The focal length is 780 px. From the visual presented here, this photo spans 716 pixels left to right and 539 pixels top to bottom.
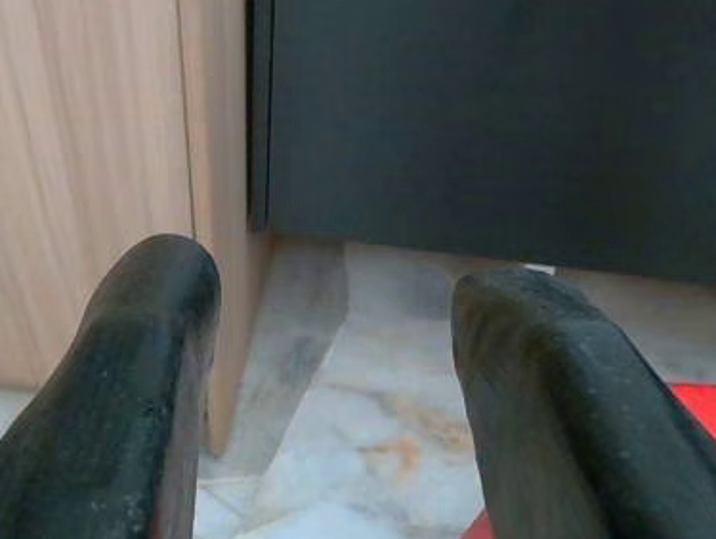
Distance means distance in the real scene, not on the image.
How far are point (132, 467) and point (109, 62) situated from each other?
544 mm

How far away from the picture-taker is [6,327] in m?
0.771

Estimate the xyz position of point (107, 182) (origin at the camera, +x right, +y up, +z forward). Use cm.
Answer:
(-21.0, 7.3, 62.7)

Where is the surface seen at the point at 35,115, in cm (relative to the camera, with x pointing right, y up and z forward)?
(-25.6, 12.2, 58.5)

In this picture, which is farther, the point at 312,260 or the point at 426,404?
the point at 312,260

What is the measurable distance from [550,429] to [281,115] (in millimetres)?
719

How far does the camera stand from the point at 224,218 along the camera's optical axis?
717 millimetres

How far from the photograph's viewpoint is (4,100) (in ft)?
1.892

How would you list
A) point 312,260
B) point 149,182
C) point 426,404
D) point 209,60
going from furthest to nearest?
point 312,260 → point 426,404 → point 149,182 → point 209,60

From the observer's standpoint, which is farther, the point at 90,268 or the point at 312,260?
the point at 312,260

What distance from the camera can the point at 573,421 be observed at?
0.070 metres

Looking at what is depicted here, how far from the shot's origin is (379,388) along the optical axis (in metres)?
1.004

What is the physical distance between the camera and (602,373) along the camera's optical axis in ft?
0.238

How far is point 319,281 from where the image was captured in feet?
3.700

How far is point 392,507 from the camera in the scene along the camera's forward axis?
88.6cm

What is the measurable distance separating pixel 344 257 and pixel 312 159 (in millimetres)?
386

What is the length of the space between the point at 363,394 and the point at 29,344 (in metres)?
0.416

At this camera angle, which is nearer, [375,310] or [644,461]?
[644,461]

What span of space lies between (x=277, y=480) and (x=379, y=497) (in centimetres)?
11.7

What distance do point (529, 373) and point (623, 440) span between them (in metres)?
0.015

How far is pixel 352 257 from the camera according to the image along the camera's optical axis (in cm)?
117.6

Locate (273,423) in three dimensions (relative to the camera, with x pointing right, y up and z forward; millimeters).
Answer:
(-104, -187, 946)

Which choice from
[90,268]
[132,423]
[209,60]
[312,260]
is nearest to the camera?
[132,423]
